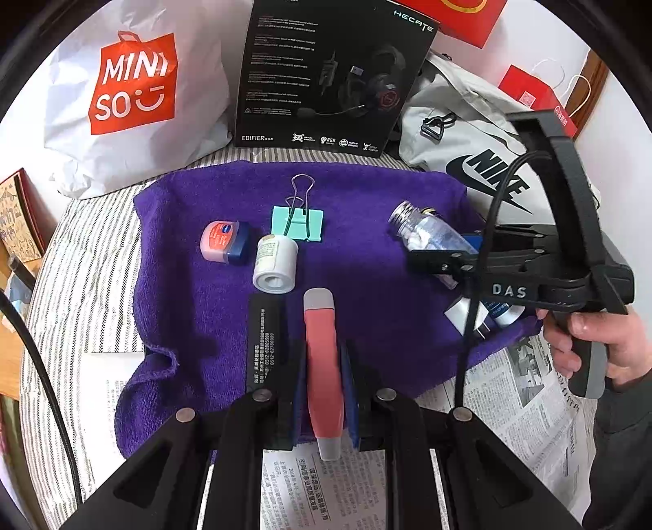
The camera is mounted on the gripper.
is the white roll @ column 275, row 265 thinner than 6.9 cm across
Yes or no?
yes
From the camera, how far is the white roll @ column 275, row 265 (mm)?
157 mm
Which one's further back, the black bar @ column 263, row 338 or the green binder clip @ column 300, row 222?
the green binder clip
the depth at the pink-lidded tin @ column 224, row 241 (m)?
0.17 m
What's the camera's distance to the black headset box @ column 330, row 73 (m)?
0.21 m
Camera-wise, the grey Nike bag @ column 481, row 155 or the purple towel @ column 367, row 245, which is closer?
the purple towel
